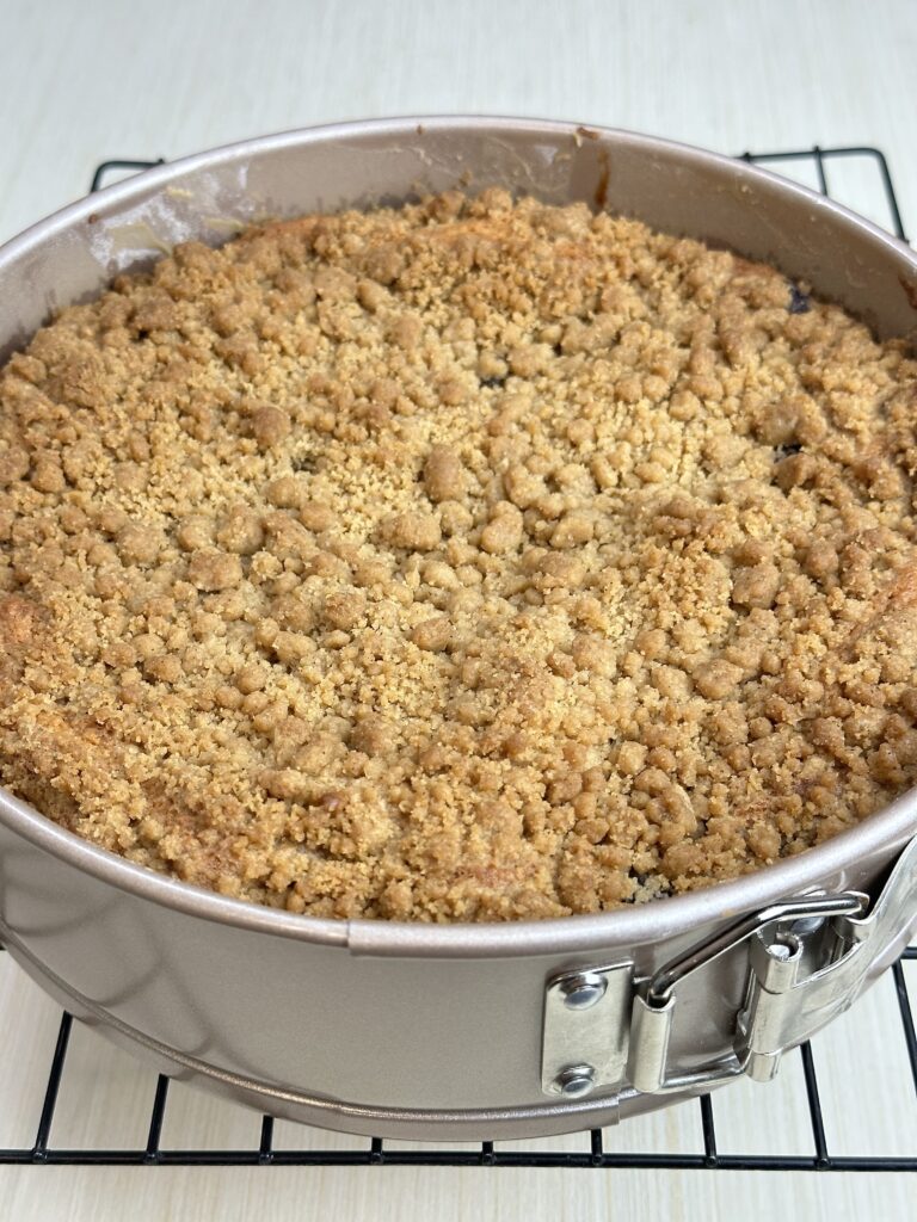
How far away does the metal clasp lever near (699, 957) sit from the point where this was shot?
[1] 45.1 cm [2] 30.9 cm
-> 1
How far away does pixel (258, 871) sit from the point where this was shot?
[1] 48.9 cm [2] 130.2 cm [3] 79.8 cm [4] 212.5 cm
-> 1
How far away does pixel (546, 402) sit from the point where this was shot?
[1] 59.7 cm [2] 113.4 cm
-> 1
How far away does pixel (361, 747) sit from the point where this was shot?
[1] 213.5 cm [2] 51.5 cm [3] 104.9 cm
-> 2
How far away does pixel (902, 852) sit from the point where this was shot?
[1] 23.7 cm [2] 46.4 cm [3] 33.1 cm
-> 2
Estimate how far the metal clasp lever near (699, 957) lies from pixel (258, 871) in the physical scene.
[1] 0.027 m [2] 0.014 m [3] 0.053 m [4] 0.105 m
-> 4
